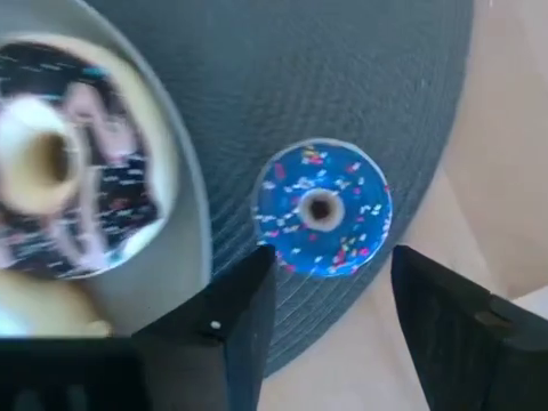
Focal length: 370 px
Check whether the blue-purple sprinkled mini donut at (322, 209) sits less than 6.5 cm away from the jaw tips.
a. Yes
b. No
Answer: a
